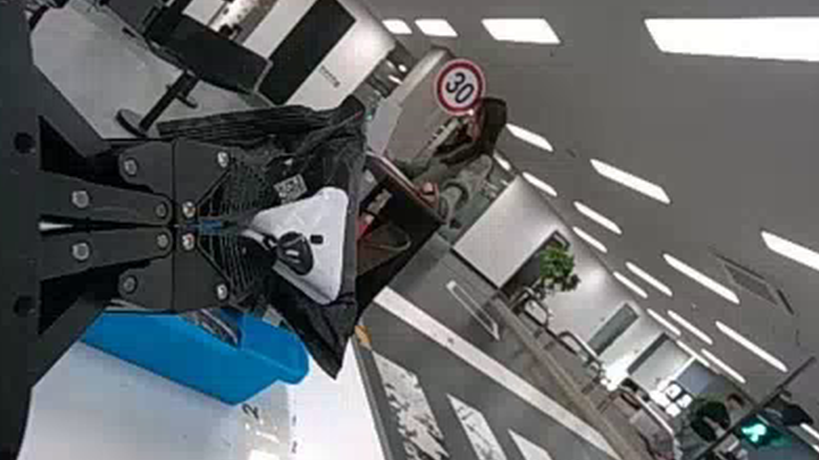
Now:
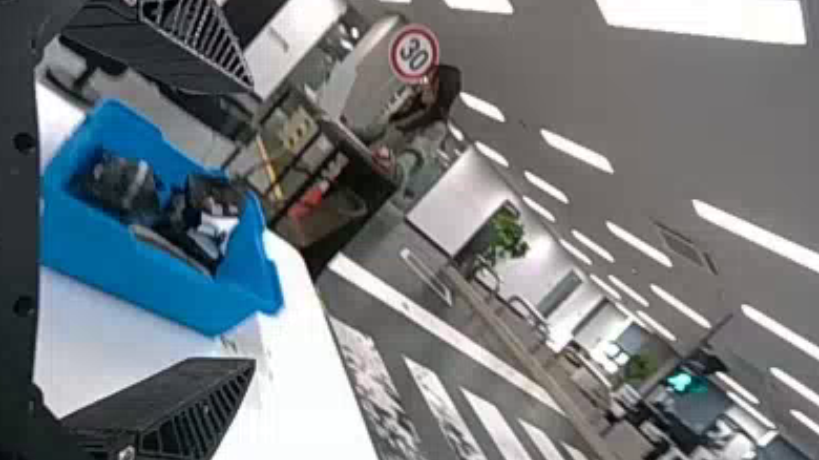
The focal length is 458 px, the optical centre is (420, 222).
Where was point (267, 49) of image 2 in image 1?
[319, 86]
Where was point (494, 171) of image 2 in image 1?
[542, 201]
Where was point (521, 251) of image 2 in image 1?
[572, 283]
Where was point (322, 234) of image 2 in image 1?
[367, 268]
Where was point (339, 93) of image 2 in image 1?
[384, 128]
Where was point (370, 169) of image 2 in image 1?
[413, 203]
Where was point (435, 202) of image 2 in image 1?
[482, 233]
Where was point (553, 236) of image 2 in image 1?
[605, 268]
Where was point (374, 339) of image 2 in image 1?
[418, 376]
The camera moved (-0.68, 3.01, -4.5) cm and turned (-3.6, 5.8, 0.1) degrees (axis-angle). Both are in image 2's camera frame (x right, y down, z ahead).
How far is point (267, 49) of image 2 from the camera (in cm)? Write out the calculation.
Same point in image 1: (319, 86)
Lens distortion: small
Without the rotation = (319, 86) rotated by (3.6, -5.8, -0.1) degrees = (266, 50)
Disparity in x = 266 - 267 = -1 px, too small to triangulate
Estimated depth ≈ 664.0 cm
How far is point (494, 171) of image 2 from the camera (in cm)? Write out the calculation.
Same point in image 1: (542, 201)
Lens distortion: small
Without the rotation = (542, 201) rotated by (3.6, -5.8, -0.1) degrees = (494, 173)
Disparity in y = 173 - 171 = 2 px, too small to triangulate
Estimated depth ≈ 666.9 cm
